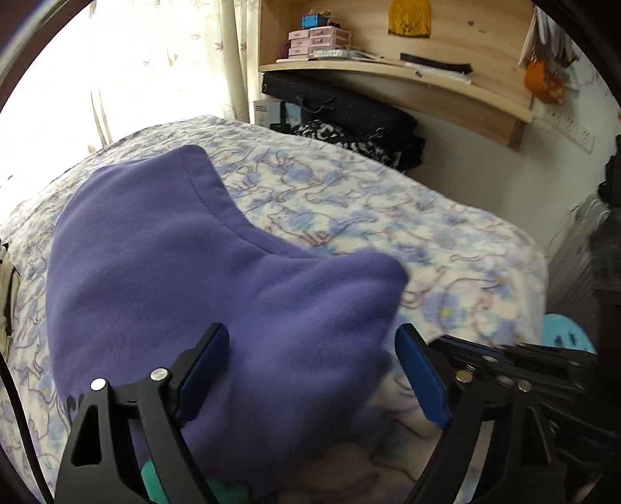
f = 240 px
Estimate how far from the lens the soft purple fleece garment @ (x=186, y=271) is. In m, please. 0.141 m from the camera.
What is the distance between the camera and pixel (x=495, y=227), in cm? Around 31.2 cm.
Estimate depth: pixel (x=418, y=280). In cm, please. Depth: 24.3 cm.
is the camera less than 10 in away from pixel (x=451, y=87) No.
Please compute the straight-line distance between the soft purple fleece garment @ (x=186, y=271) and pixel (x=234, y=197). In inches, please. Approximately 10.8 in.
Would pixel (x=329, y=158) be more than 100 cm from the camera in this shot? No.
